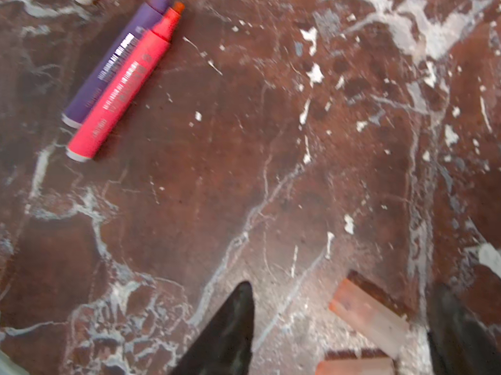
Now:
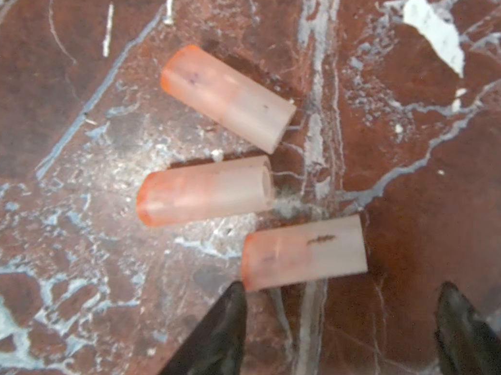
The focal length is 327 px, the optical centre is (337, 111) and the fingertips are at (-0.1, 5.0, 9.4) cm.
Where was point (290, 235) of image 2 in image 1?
out of view
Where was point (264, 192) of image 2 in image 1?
out of view
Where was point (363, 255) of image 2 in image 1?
out of view
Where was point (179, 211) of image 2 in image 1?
out of view
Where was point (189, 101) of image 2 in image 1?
[343, 317]
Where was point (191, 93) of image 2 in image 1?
[345, 313]
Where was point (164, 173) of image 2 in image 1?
[326, 365]
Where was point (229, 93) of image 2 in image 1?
[367, 315]
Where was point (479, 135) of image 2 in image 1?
out of view
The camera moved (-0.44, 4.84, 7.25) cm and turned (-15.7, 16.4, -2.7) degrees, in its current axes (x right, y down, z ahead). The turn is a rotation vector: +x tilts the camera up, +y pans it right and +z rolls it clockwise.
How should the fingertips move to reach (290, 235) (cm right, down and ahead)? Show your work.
Match in image 1: out of view, so can't triangulate
Depth by eye: about 9.8 cm
Right of the camera: about -1.4 cm
Down from the camera: about 3.5 cm
From the fingertips = (right, down, depth) - fingertips = (-1.4, 3.5, 9.8) - (-0.1, 5.0, 9.4) = (-1.3, -1.5, 0.4) cm
Between the fingers? maybe
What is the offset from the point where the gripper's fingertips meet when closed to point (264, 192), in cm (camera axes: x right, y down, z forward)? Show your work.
Match in image 1: out of view, so can't triangulate
Depth by eye: about 9.2 cm
Right of the camera = (x - centre x) * depth / focal length = (264 - 337) * 9.2 / 327 = -2.1 cm
Down from the camera = (y - centre y) * depth / focal length = (192 - 111) * 9.2 / 327 = 2.3 cm
From the fingertips = (right, down, depth) - fingertips = (-2.1, 2.3, 9.2) - (-0.1, 5.0, 9.4) = (-2.0, -2.7, -0.2) cm
Between the fingers? no
